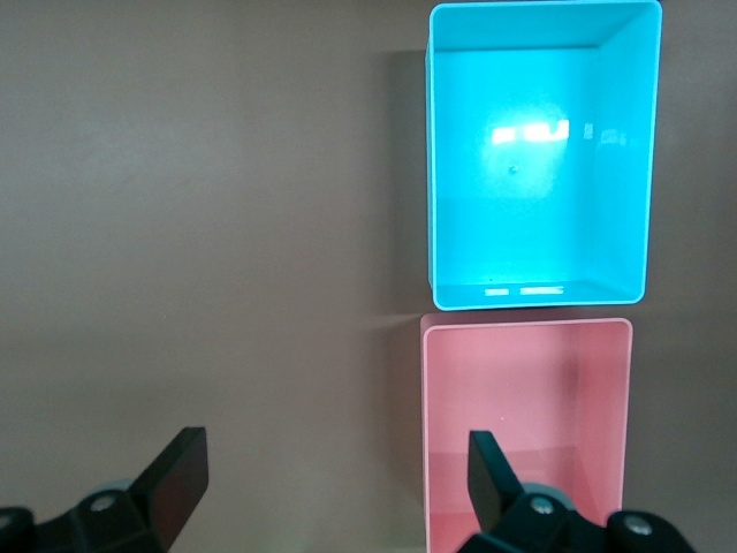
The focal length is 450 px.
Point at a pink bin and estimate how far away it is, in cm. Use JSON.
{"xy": [544, 385], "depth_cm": 61.5}
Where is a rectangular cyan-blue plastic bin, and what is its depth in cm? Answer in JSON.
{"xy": [544, 86], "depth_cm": 55.9}
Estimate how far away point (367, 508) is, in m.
0.64
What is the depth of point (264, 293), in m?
0.59
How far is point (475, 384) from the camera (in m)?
0.61
